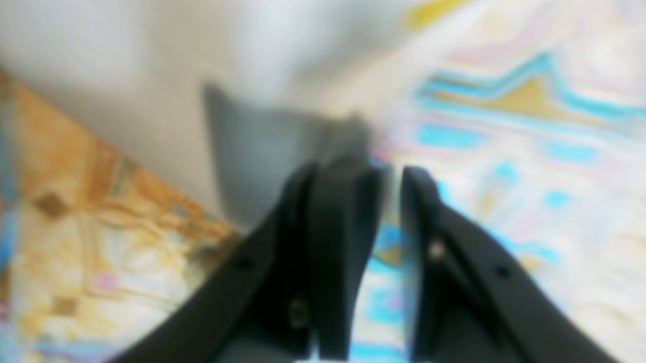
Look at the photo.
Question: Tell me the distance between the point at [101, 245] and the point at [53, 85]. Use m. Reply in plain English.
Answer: The distance from the point at [101, 245] to the point at [53, 85] is 0.046 metres.

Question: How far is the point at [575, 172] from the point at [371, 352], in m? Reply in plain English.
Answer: From the point at [575, 172] to the point at [371, 352] it is 0.094 metres.

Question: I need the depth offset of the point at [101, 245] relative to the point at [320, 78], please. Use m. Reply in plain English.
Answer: The front-to-back separation from the point at [320, 78] back to the point at [101, 245] is 0.022 metres.

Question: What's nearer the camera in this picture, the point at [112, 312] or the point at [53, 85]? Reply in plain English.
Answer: Weighing the point at [112, 312] against the point at [53, 85] for camera distance, the nearer is the point at [53, 85].

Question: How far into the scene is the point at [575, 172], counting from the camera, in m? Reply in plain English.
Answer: The point at [575, 172] lies at roughly 0.142 metres from the camera.

